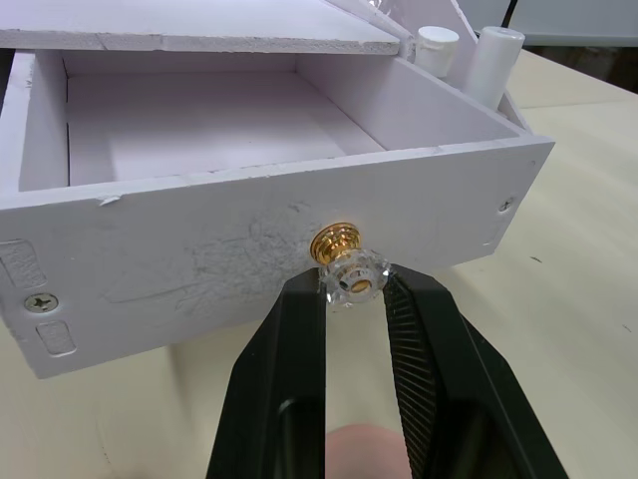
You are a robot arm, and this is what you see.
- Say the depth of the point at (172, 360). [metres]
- 0.167 metres
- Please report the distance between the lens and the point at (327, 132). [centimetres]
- 18.6 centimetres
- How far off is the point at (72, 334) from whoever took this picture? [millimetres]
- 90 millimetres
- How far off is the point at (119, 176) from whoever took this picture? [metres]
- 0.137 metres
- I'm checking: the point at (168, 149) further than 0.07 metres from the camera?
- yep
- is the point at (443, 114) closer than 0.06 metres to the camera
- nope
